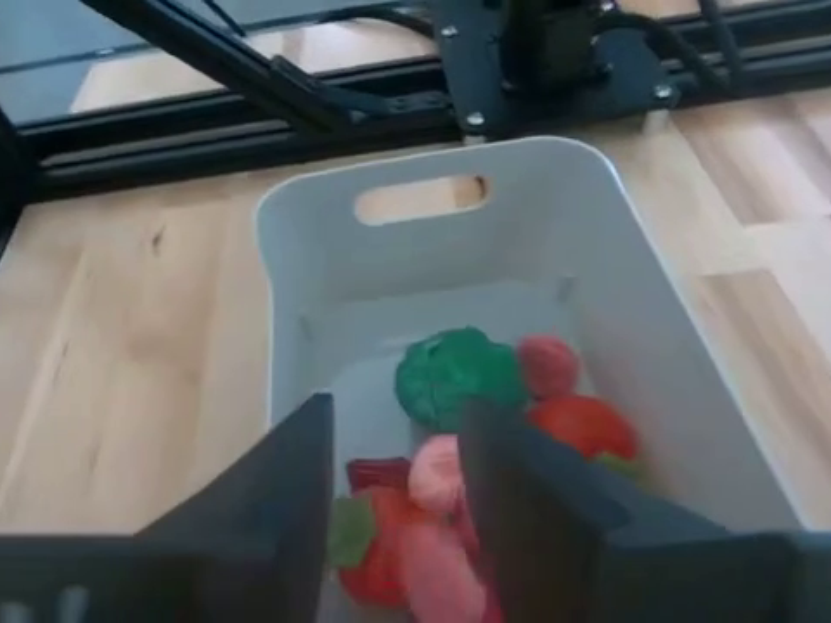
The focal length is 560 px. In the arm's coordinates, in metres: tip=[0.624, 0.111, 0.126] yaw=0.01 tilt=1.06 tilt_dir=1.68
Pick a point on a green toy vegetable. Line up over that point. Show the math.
Green toy vegetable: at (456, 369)
Spot straight below the gripper: (436, 543)
Gap right in the picture: about 0.013 m
Gap up in the picture: about 0.059 m
Picture right, in the arm's axes = (cos(yaw), sin(yaw)) = (cos(0.01), sin(0.01)) = (1.000, 0.010)
Picture up, in the arm's axes = (-sin(yaw), cos(yaw)) = (-0.010, 1.000)
Move = gap right * picture right + gap up * picture up = 0.013 * (1.000, 0.010) + 0.059 * (-0.010, 1.000) = (0.012, 0.059) m
New position = tip + move = (0.624, 0.111) + (0.012, 0.059) = (0.636, 0.170) m
Length of the move = sqrt(0.012^2 + 0.059^2) = 0.060 m
Lined up to begin with (within 0.02 m)? 0.060 >= 0.02, so no
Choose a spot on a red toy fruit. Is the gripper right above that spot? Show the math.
Red toy fruit: at (575, 417)
Spot straight below the gripper: (436, 543)
Gap right in the picture: about 0.052 m
Gap up in the picture: about 0.043 m
Picture right, in the arm's axes = (cos(yaw), sin(yaw)) = (cos(0.01), sin(0.01)) = (1.000, 0.010)
Picture up, in the arm's axes = (-sin(yaw), cos(yaw)) = (-0.010, 1.000)
Move = gap right * picture right + gap up * picture up = 0.052 * (1.000, 0.010) + 0.043 * (-0.010, 1.000) = (0.052, 0.044) m
New position = tip + move = (0.624, 0.111) + (0.052, 0.044) = (0.676, 0.155) m
Length of the move = sqrt(0.052^2 + 0.044^2) = 0.068 m
Lined up (within 0.02 m)? 0.068 >= 0.02, so no
